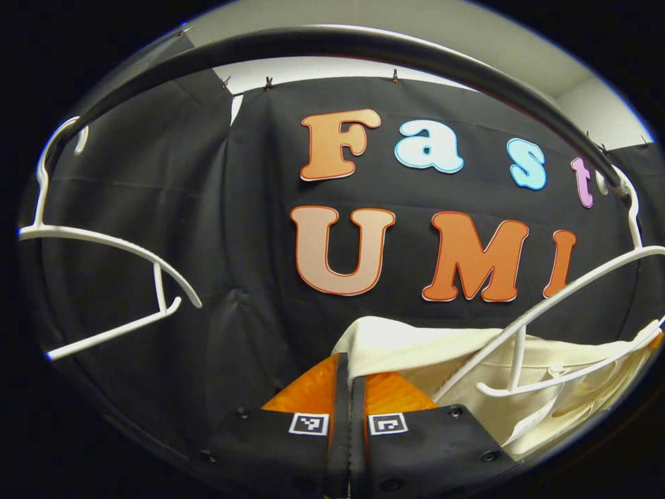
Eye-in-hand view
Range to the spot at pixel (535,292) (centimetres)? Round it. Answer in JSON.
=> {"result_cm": 47}
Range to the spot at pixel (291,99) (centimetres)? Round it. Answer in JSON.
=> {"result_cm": 73}
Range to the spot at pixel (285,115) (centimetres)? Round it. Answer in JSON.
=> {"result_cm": 72}
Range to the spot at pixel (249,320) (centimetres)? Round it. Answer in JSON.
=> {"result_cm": 75}
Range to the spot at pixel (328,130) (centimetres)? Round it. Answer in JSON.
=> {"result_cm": 66}
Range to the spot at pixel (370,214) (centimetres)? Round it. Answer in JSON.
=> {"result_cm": 62}
